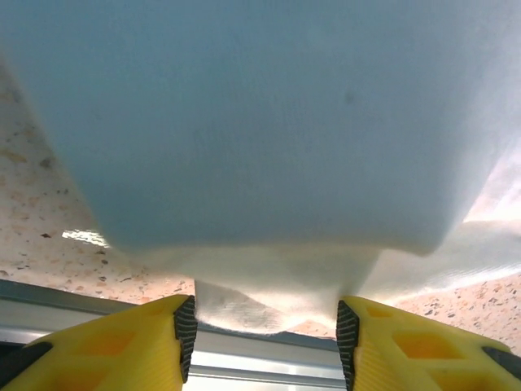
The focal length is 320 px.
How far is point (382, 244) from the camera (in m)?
0.10
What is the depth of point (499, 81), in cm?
7.1
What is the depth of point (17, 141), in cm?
6.8
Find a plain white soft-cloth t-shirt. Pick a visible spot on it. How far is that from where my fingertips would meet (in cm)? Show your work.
Where the fingertips would meet: pixel (264, 311), depth ≈ 9.3 cm
Plain white soft-cloth t-shirt: pixel (269, 122), depth ≈ 6.7 cm
Ahead = object depth − fingertip depth = 6.7 − 9.3 = -2.6 cm
Right of the fingertips ≈ 0.1 cm
Down from the fingertips ≈ -5.0 cm
Distance = √(ahead² + right² + down²) = √((-2.6)² + 0.1² + (-5.0)²) = 5.6 cm
